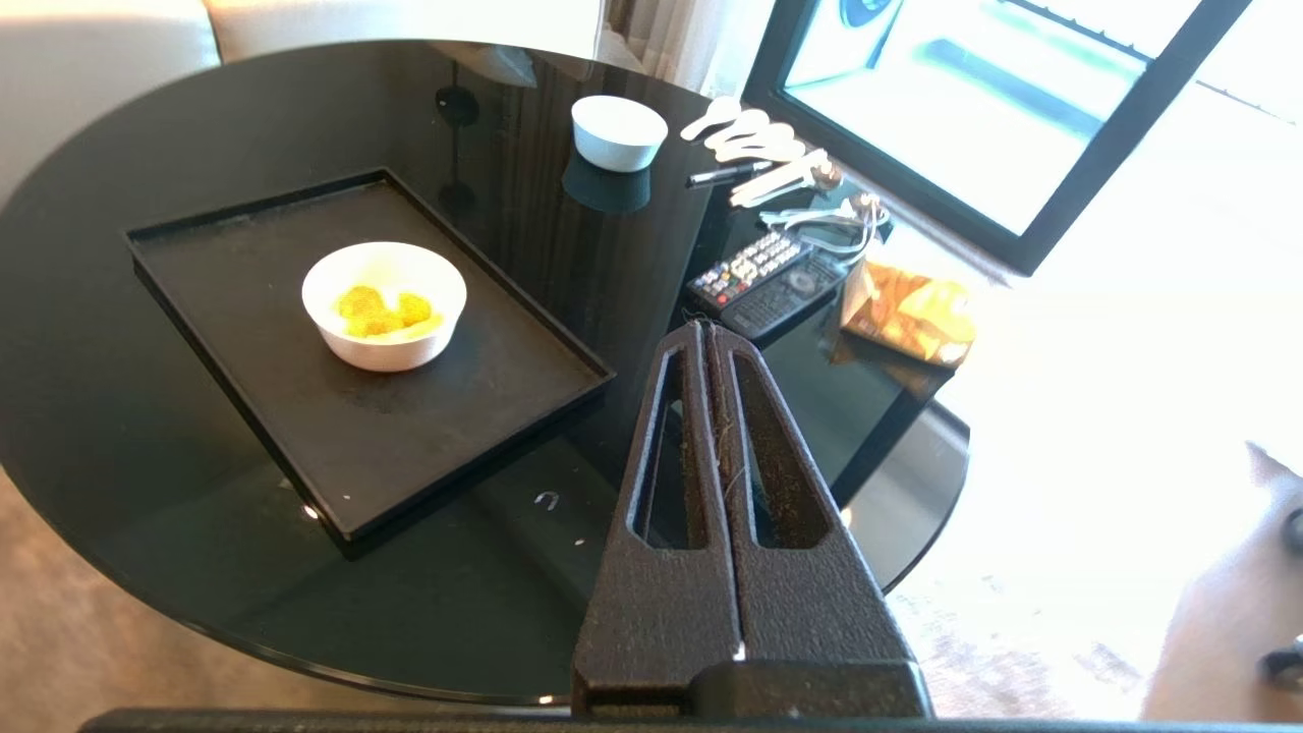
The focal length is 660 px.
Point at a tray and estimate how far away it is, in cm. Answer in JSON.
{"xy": [373, 436], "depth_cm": 47.3}
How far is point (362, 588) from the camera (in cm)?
40.5
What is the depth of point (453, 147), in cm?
77.4
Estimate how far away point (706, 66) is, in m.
1.93
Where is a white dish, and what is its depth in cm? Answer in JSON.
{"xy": [391, 266], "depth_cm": 55.5}
